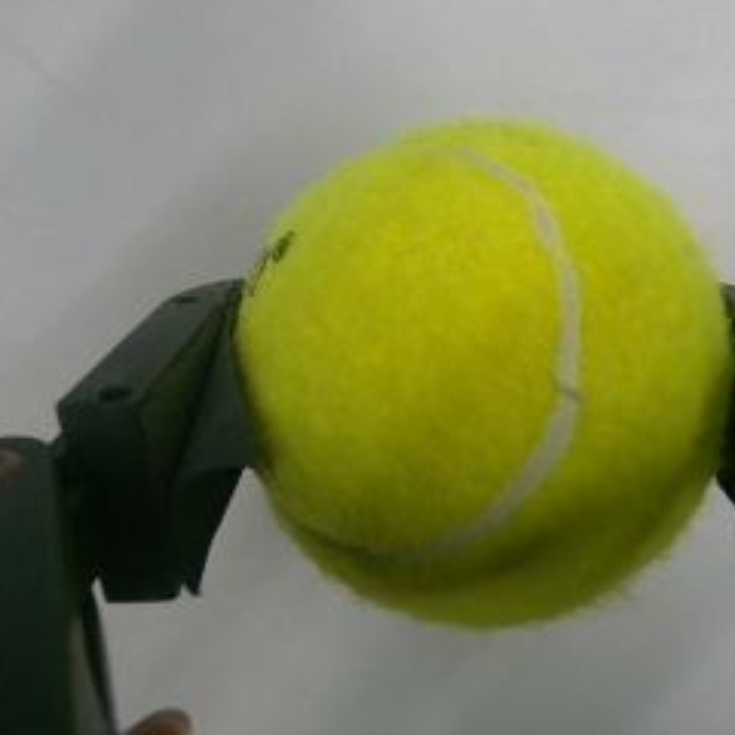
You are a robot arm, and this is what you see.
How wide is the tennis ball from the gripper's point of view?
Roughly 6.6 cm.
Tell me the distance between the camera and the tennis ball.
Approximately 7.8 cm.
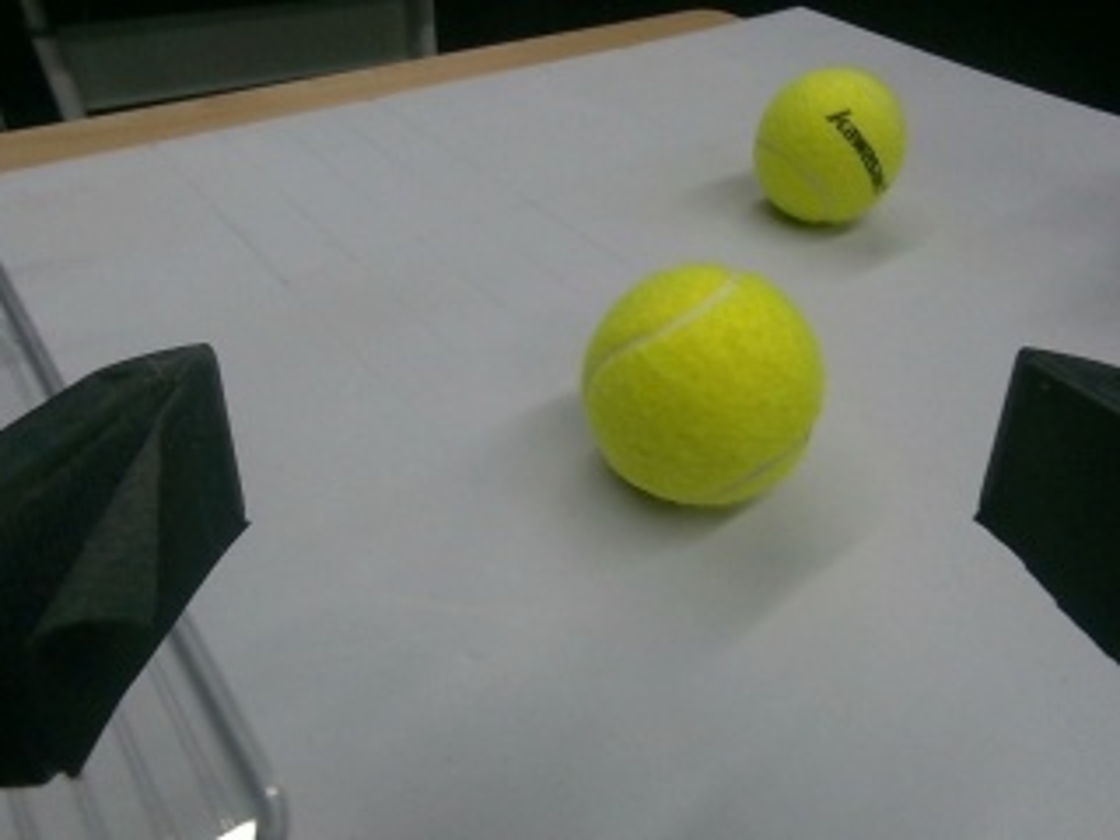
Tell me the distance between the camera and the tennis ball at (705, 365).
Approximately 18.4 cm.
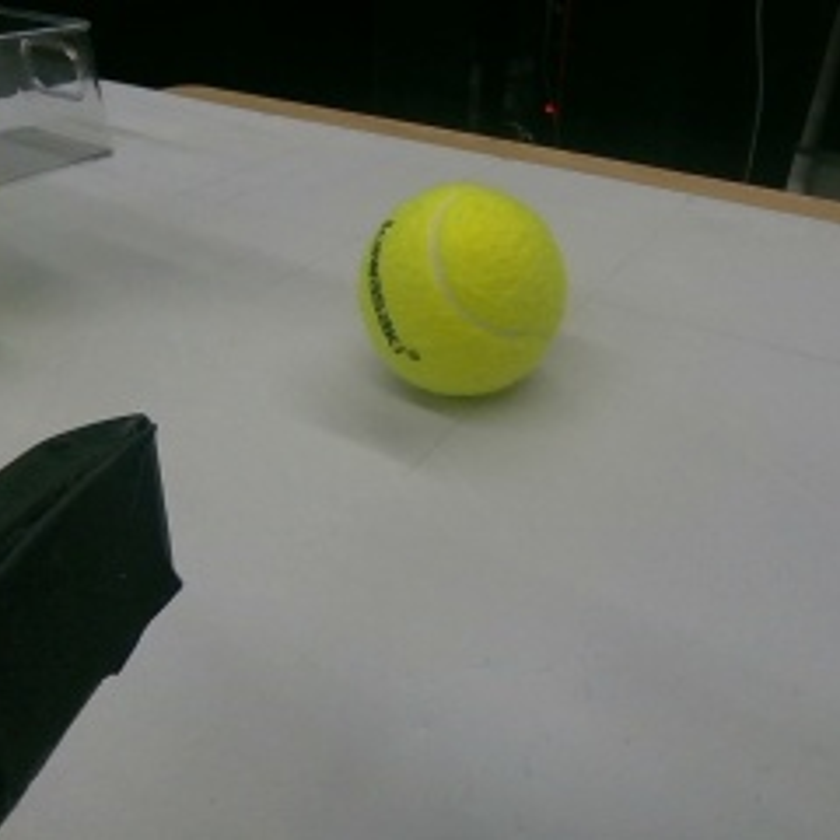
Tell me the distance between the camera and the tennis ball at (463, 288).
Approximately 21.3 cm.
